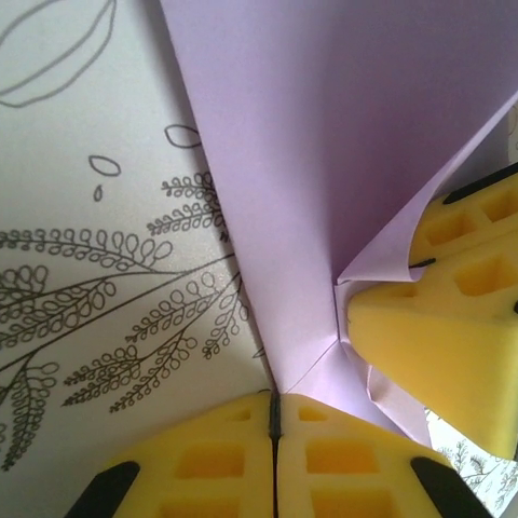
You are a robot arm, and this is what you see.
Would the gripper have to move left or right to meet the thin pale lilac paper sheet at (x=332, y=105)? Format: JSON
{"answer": "right"}
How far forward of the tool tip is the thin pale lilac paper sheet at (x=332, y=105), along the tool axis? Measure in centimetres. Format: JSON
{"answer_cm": 1.2}
